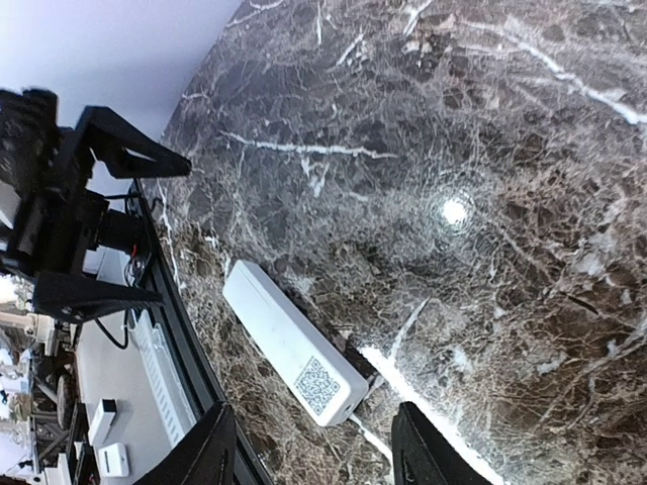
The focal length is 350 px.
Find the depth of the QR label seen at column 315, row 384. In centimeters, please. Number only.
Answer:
19.1
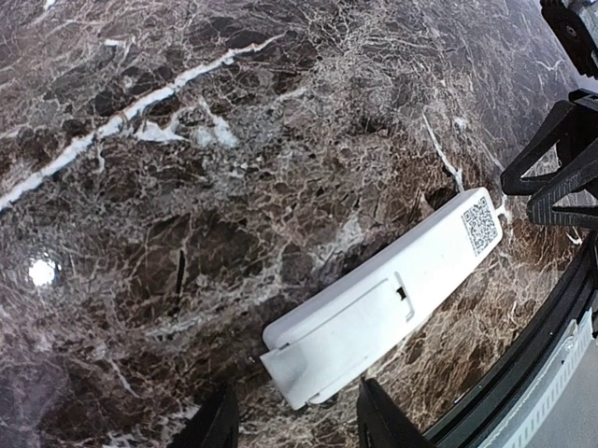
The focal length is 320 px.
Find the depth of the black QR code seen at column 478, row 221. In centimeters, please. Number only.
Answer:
15.7
